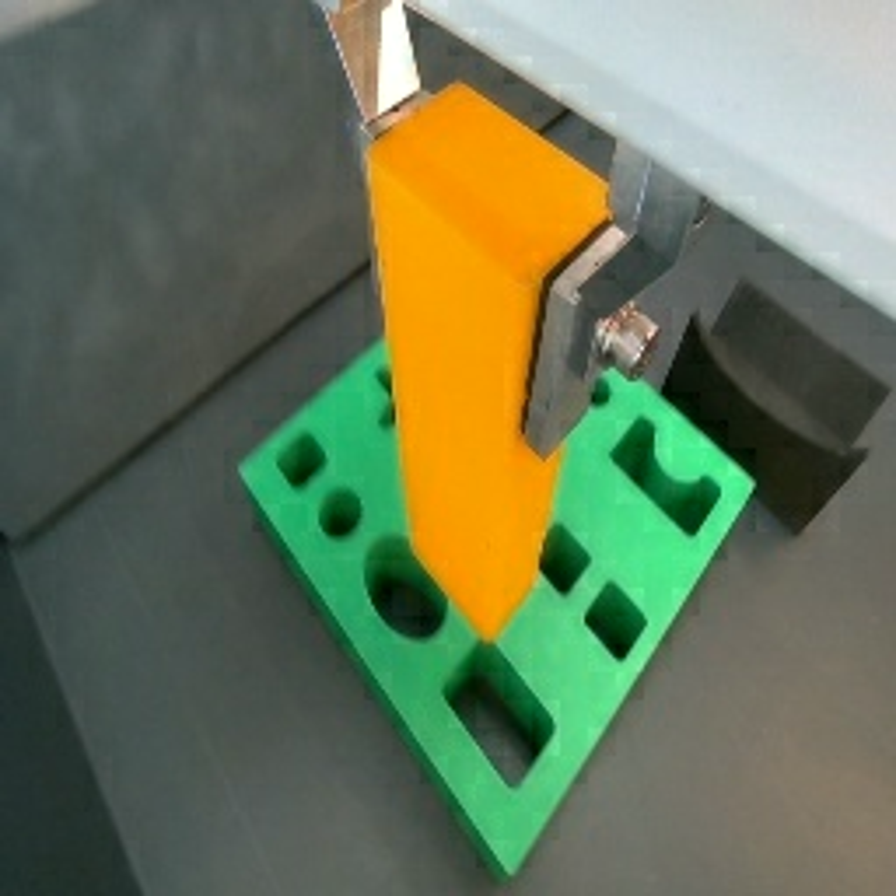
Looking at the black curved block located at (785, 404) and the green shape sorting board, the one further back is the black curved block.
